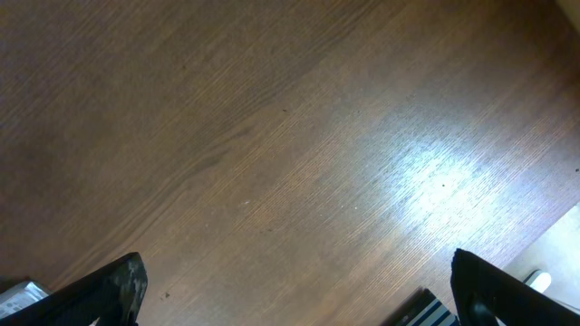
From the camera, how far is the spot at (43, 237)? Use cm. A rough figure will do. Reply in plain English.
The camera sees the spot at (43, 237) at a depth of 34 cm.
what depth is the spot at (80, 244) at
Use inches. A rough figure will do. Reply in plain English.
From where the picture was taken, the spot at (80, 244) is about 14 in away.
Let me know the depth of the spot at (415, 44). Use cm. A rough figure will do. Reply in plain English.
The spot at (415, 44) sits 35 cm from the camera.
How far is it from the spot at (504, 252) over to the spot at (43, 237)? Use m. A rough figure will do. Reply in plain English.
The spot at (504, 252) and the spot at (43, 237) are 0.59 m apart.
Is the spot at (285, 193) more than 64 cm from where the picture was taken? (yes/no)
no
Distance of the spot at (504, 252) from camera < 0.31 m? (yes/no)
no
